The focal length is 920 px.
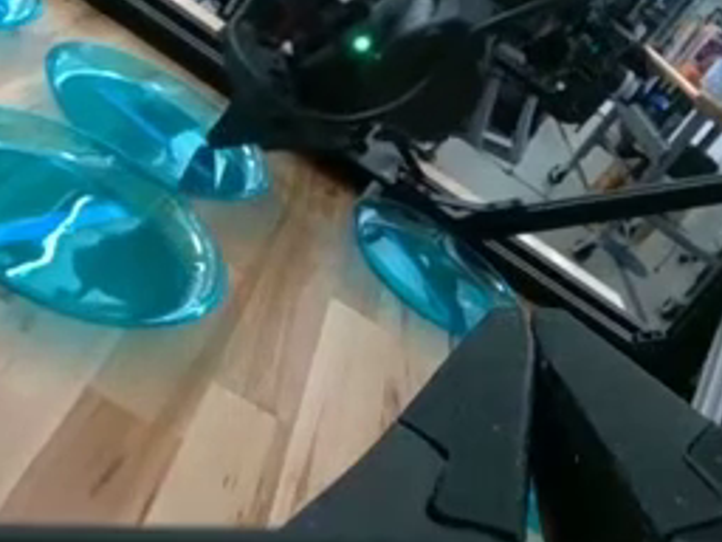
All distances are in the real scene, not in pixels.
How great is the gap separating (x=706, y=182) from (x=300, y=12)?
379 millimetres

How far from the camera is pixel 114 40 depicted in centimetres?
69.5

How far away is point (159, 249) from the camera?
491 millimetres

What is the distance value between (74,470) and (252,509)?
0.075m

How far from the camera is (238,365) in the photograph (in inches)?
18.06

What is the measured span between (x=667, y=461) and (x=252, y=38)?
50.9 cm

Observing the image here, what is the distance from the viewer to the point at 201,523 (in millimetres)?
362

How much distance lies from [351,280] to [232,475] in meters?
0.233

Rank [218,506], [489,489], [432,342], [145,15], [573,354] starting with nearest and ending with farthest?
[489,489], [573,354], [218,506], [432,342], [145,15]

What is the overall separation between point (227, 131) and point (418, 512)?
0.546 metres

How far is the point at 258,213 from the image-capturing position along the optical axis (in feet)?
2.000

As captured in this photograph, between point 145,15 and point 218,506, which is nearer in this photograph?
point 218,506

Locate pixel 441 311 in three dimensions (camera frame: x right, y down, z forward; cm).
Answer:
(5.8, 2.8, 64.6)

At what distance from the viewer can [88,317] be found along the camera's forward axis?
417 mm

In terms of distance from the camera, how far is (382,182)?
756 millimetres

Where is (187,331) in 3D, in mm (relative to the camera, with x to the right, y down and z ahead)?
(-83, 28, 457)

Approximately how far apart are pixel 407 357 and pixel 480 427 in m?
0.500

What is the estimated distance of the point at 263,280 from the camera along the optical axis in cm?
54.1

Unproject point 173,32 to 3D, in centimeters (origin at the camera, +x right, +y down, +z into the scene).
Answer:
(-14.9, -19.1, 73.5)

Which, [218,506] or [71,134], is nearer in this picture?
[218,506]

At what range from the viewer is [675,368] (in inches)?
31.53

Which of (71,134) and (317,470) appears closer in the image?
(317,470)

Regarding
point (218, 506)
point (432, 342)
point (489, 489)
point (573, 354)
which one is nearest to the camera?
point (489, 489)
